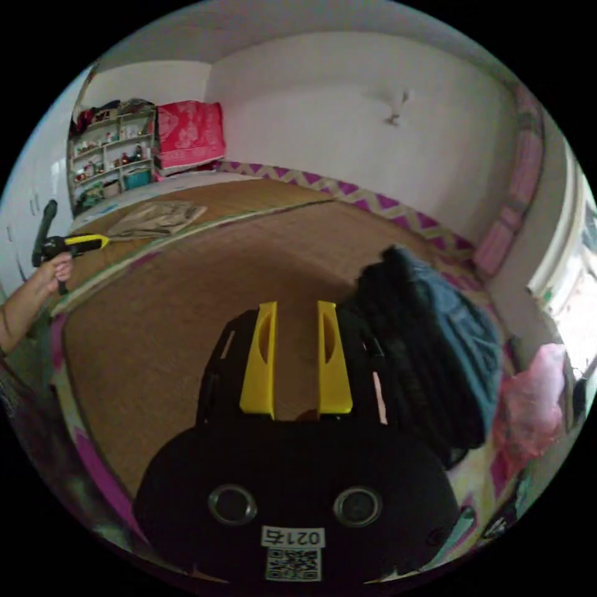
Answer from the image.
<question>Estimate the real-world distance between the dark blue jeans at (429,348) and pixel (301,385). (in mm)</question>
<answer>about 258 mm</answer>
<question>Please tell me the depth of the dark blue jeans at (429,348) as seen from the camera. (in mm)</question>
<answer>about 272 mm</answer>
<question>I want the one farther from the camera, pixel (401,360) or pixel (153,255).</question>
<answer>pixel (153,255)</answer>
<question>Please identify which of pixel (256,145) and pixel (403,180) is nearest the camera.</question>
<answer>pixel (403,180)</answer>
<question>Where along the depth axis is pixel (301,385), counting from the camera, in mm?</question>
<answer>about 330 mm</answer>
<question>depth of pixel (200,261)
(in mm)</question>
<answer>about 545 mm</answer>
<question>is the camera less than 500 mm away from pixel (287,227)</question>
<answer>no</answer>
